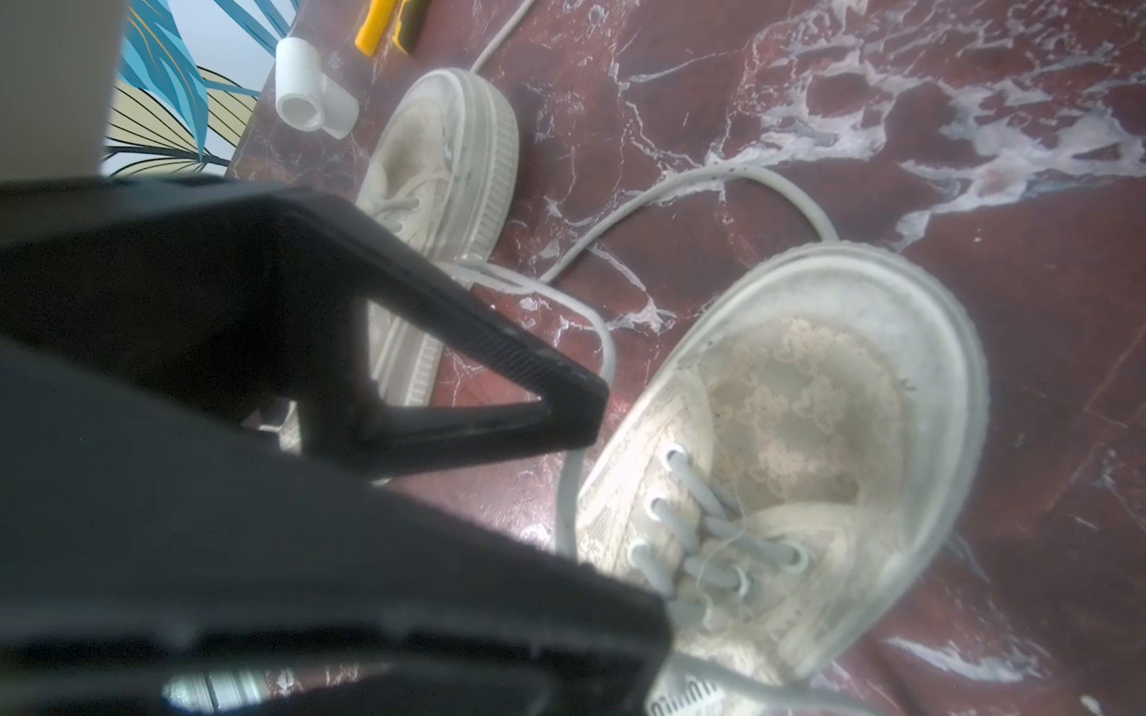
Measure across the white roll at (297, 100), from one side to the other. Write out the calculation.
True size ~ 5.0 cm
Edge pixels: (279, 115), (327, 77)
Size in pixels = sqrt((327 - 279)**2 + (115 - 77)**2) = 61 px
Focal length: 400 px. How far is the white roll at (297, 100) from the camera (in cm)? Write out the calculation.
Distance = focal length * true size / size in pixels = 400 * 5.0 / 61 = 32.8 cm
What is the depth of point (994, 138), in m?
0.148
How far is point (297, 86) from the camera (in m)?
0.319
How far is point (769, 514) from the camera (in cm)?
12.0
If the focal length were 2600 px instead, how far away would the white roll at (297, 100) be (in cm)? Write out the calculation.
Distance = focal length * true size / size in pixels = 2600 * 5.0 / 61 = 213.1 cm
